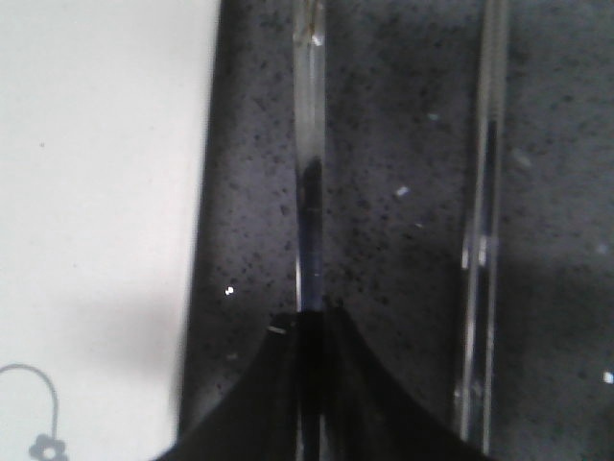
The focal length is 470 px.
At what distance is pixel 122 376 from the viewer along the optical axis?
0.474 feet

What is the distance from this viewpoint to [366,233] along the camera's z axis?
147 millimetres

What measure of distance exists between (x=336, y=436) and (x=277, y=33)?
0.115 metres

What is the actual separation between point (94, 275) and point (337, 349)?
86 mm

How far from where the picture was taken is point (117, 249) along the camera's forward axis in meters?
0.142

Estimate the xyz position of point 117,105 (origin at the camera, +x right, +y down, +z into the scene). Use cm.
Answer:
(-5.5, -3.3, 13.9)

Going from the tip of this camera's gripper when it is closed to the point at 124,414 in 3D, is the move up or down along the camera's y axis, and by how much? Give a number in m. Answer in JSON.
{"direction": "down", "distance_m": 0.027}

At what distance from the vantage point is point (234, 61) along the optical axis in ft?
0.465

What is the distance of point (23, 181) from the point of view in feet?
0.458

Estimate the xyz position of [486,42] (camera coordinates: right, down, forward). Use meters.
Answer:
(0.055, -0.053, 0.142)

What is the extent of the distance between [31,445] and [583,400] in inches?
6.82

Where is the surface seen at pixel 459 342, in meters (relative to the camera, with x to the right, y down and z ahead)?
(0.049, 0.039, 0.150)

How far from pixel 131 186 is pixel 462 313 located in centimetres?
10.9

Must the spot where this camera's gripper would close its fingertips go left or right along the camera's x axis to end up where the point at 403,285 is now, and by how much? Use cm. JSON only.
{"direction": "right", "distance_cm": 2.8}

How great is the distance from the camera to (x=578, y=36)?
5.72 inches

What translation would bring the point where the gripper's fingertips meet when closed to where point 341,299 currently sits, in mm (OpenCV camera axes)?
(9, -7, 31)

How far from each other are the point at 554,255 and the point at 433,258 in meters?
0.038

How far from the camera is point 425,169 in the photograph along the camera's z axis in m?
0.146

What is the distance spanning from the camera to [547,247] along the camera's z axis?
0.489ft

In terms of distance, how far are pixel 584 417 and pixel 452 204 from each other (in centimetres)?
8.2

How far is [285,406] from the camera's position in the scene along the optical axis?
0.075m

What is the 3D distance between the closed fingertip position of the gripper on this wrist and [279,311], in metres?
0.032
